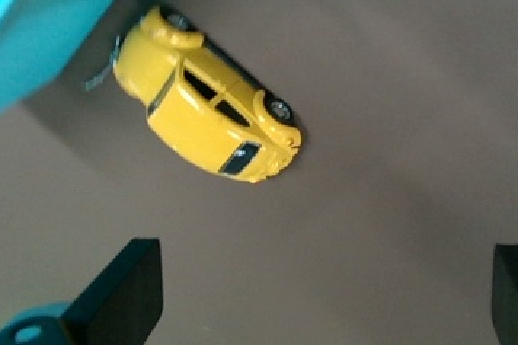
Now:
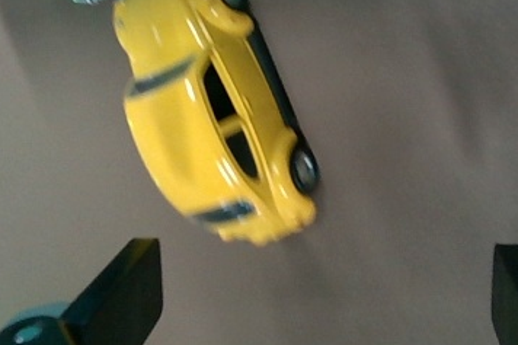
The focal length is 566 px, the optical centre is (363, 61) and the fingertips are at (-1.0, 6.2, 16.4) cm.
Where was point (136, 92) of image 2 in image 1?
[151, 112]
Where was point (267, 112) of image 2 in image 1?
[237, 85]
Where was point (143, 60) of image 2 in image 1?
[145, 91]
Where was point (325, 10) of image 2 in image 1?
[241, 4]
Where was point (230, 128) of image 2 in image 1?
[217, 101]
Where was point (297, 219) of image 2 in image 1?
[291, 143]
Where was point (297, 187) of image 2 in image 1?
[280, 121]
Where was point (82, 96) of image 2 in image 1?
[122, 146]
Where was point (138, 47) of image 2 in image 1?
[139, 84]
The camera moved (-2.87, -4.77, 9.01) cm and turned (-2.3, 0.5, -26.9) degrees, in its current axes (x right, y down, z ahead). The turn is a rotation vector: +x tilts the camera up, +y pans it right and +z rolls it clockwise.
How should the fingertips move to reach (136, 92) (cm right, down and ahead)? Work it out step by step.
In image 1: (151, 112)
Lens distortion: small
Corrected for the turn = (151, 112) rotated by (2.3, -0.5, 26.9) degrees = (150, -13)
Disparity in y = -13 − 92 = -105 px
Pixels from centre = -13 − 61 = -74 px
Depth = (focal length × move down − pixels from centre × move ahead) / disparity = (566 × (-4.77) − (-74) × 9.01) / (-105) = (-2699.82 − (-666.74)) / (-105) = -2033.08 / (-105) = 19.4 cm
Right of the camera = (x − centre x) × depth / focal length = (136 − 363) × 19.4 / 566 = -7.8 cm
Down from the camera = (y − centre y) × depth / focal length = (92 − 61) × 19.4 / 566 = 1.1 cm
From the fingertips = (right, down, depth) − fingertips = (-7.8, 1.1, 19.4) − (-1.0, 6.2, 16.4) = (-6.8, -5.1, 3.0) cm
Would the fingertips close on that exact spot? no
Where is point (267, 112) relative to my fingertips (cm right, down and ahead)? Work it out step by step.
In image 1: (237, 85)
Lens distortion: small
Corrected for the turn = (237, 85) rotated by (2.3, -0.5, 26.9) degrees = (240, 2)
Disparity in y = 2 − 112 = -110 px
Pixels from centre = 2 − 61 = -59 px
Depth = (focal length × move down − pixels from centre × move ahead) / disparity = (566 × (-4.77) − (-59) × 9.01) / (-110) = (-2699.82 − (-531.59)) / (-110) = -2168.23 / (-110) = 19.7 cm
Right of the camera = (x − centre x) × depth / focal length = (267 − 363) × 19.7 / 566 = -3.3 cm
Down from the camera = (y − centre y) × depth / focal length = (112 − 61) × 19.7 / 566 = 1.8 cm
From the fingertips = (right, down, depth) − fingertips = (-3.3, 1.8, 19.7) − (-1.0, 6.2, 16.4) = (-2.3, -4.4, 3.3) cm
Would the fingertips close on that exact spot? no
